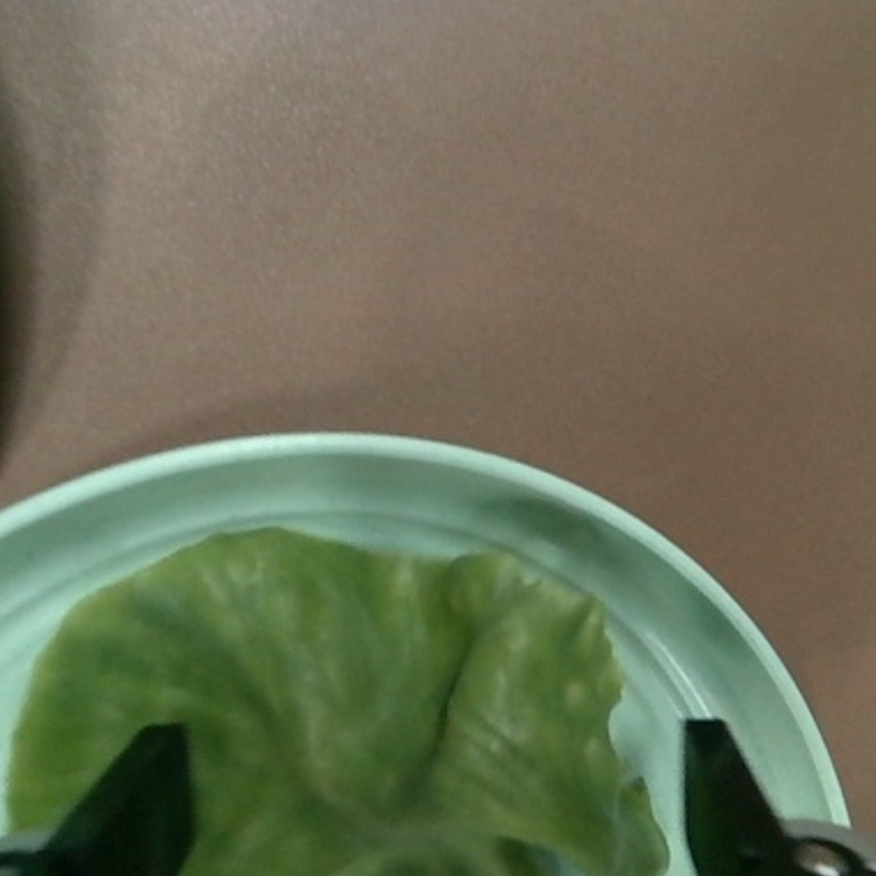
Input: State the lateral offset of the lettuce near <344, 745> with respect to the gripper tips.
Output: 0.013 m left
